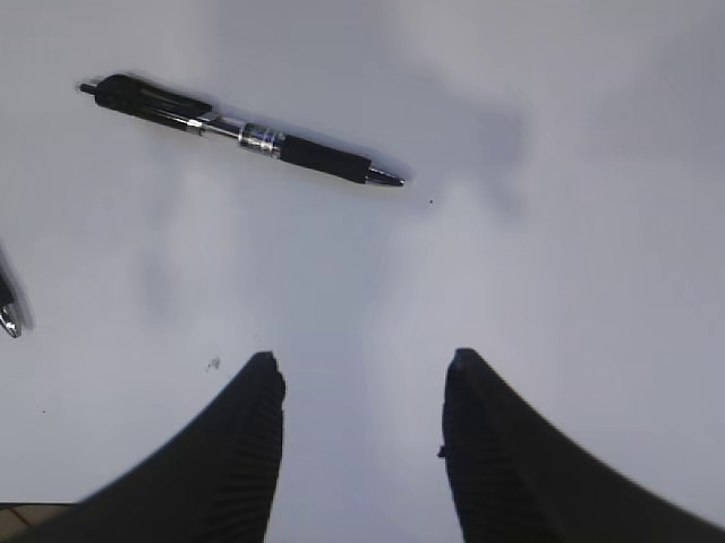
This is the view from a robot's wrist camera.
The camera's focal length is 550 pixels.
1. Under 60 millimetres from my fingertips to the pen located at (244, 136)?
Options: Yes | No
No
